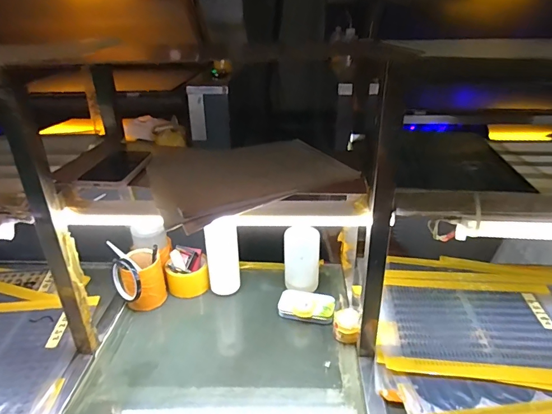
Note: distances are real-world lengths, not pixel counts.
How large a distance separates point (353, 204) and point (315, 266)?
0.273 meters

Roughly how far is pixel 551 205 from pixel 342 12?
5.908 feet

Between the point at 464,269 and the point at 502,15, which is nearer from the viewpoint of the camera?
the point at 464,269

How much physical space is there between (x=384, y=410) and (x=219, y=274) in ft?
1.365

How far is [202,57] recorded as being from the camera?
1.749m

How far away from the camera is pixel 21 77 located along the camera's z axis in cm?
52.6

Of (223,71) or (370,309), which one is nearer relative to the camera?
(370,309)

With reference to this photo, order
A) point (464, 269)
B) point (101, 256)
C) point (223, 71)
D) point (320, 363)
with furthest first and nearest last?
point (223, 71), point (101, 256), point (464, 269), point (320, 363)

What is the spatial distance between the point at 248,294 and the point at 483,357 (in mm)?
468

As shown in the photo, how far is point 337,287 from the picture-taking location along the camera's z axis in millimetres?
917

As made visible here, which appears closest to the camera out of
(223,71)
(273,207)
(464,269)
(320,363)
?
(273,207)

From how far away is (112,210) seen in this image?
73.2 cm

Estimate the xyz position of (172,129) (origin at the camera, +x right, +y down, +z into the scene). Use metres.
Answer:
(-0.478, -0.356, 1.851)

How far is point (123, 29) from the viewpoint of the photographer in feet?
6.650

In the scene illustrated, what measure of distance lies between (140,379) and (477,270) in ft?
2.488

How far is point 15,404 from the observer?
0.621 m

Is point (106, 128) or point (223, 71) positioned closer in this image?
point (106, 128)

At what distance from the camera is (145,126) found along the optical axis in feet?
6.304

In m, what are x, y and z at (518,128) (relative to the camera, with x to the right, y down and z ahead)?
(1.144, -0.373, 1.907)

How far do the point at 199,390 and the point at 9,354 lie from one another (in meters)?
0.354

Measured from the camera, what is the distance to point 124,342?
0.764 m

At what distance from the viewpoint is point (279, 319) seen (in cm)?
82.5

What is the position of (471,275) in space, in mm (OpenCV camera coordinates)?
(444, 157, 917)
